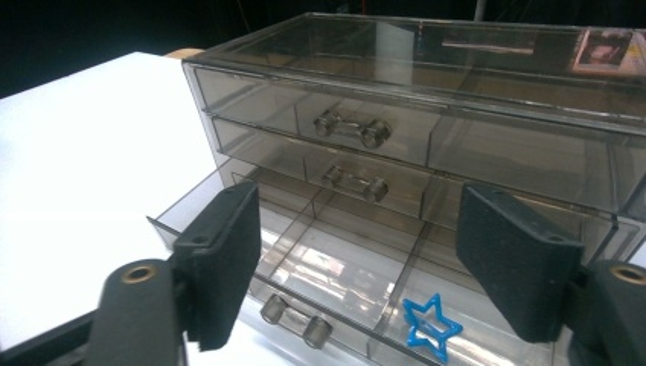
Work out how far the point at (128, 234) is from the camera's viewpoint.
roughly 0.233 m

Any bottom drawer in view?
yes

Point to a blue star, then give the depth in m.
(430, 325), 0.158 m

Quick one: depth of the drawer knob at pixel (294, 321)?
roughly 0.156 m

